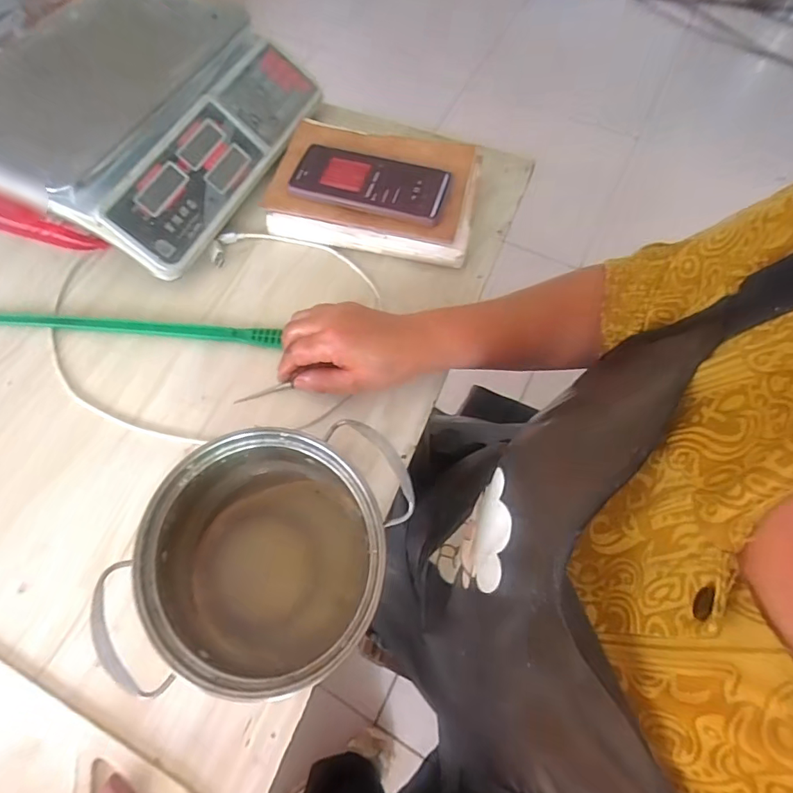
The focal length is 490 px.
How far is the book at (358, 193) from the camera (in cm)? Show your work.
Opposite edges: (273, 173), (474, 208)
True size ≈ 22.0 cm
Size in pixels = √((474 - 273)² + (208 - 173)²) = 204 px
Depth = focal length × true size / size in pixels = 490 × 22.0 / 204 = 52.8 cm
